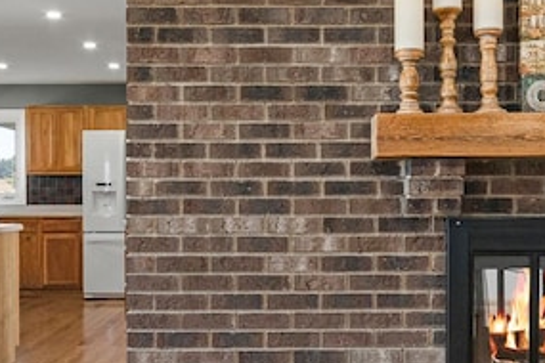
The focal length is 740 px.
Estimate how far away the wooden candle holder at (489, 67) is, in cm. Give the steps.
Opposite edges: (488, 29), (491, 113)
Real size ≈ 28.5 cm
Apparent size = sqrt((491 - 488)^2 + (113 - 29)^2) = 84 px
Depth = focal length * real size / apparent size = 740 * 28.5 / 84 = 251.1 cm
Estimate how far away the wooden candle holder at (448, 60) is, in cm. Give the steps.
Opposite edges: (447, 7), (449, 113)
Real size ≈ 36.2 cm
Apparent size = sqrt((449 - 447)^2 + (113 - 7)^2) = 106 px
Depth = focal length * real size / apparent size = 740 * 36.2 / 106 = 252.7 cm
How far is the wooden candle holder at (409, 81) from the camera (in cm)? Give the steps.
Opposite edges: (409, 48), (409, 114)
Real size ≈ 22.0 cm
Apparent size = 114 - 48 = 66 px
Depth = focal length * real size / apparent size = 740 * 22.0 / 66 = 246.7 cm
